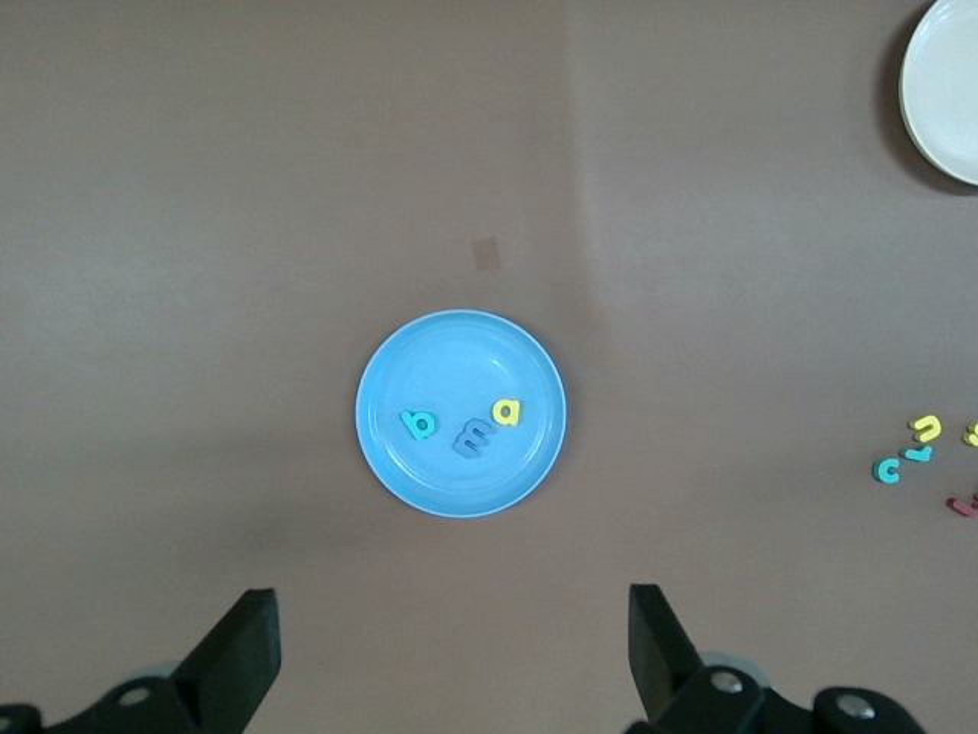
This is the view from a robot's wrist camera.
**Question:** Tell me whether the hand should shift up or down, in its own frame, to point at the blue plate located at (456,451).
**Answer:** Shift down.

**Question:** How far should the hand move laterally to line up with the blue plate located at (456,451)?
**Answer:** From here, 2.7cm to the left.

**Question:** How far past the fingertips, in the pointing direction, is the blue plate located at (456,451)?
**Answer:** The blue plate located at (456,451) is 41.3cm ahead.

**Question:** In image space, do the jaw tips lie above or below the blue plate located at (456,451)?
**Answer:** In the camera image, the jaw tips are below the blue plate located at (456,451).

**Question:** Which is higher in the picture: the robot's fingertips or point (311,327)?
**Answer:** Point (311,327) is higher in the picture.

